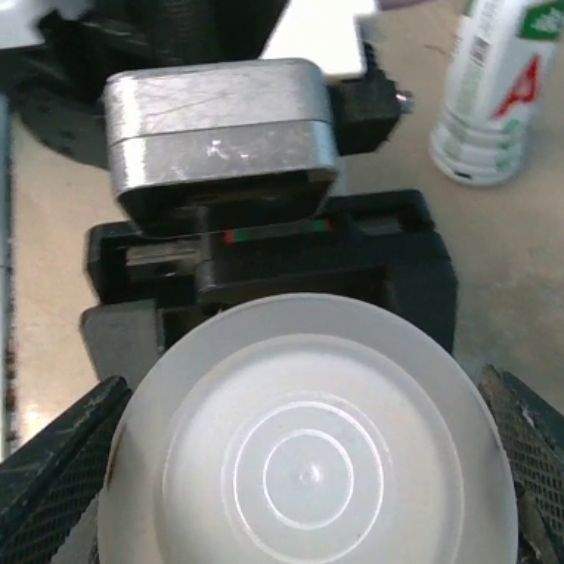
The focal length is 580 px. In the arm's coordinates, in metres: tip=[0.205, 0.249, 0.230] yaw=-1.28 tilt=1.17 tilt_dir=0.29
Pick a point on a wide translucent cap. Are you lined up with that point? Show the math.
Wide translucent cap: at (307, 461)
Going straight down, the gripper lands at: (308, 403)
Offset right in the picture ≈ 0.000 m
Offset up in the picture ≈ -0.011 m
Picture right, in the arm's axes = (cos(yaw), sin(yaw)) = (cos(-1.28), sin(-1.28)) = (0.287, -0.958)
Picture up, in the arm's axes = (-sin(yaw), cos(yaw)) = (0.958, 0.287)
Move = offset right × picture right + offset up × picture up = 0.000 × (0.287, -0.958) + (-0.011) × (0.958, 0.287) = (-0.011, -0.003) m
New position = tip + move = (0.205, 0.249) + (-0.011, -0.003) = (0.194, 0.246) m
Length of the move = √((-0.011)² + (-0.003)²) = 0.011 m
Lined up (within 0.02 m)? 0.011 < 0.02, so yes
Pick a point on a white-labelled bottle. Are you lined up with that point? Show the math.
White-labelled bottle: at (507, 33)
Going straight down, the gripper lands at: (308, 403)
Offset right in the picture ≈ 0.110 m
Offset up in the picture ≈ 0.245 m
Picture right, in the arm's axes = (cos(yaw), sin(yaw)) = (cos(-1.28), sin(-1.28)) = (0.287, -0.958)
Picture up, in the arm's axes = (-sin(yaw), cos(yaw)) = (0.958, 0.287)
Move = offset right × picture right + offset up × picture up = 0.110 × (0.287, -0.958) + 0.245 × (0.958, 0.287) = (0.266, -0.035) m
New position = tip + move = (0.205, 0.249) + (0.266, -0.035) = (0.471, 0.214) m
Length of the move = √(0.266² + (-0.035)²) = 0.268 m
Lined up (within 0.02 m)? 0.268 ≥ 0.02, so no
